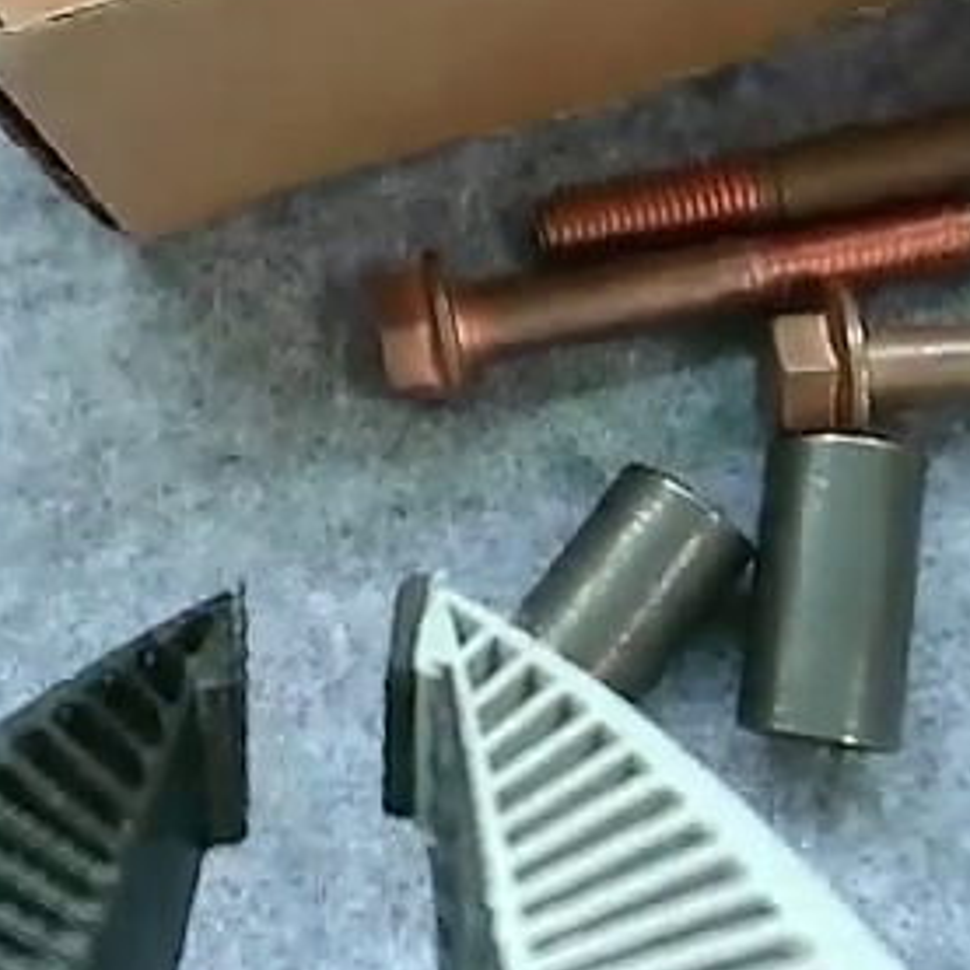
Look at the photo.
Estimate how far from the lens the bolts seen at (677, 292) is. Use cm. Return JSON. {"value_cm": 18.8}
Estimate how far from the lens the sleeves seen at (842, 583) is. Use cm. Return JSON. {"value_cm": 17.1}
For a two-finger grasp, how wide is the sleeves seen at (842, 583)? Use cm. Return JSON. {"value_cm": 1.7}
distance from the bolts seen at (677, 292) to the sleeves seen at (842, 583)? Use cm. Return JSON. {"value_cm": 3.9}
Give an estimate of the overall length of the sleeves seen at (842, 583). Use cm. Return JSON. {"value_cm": 3.3}
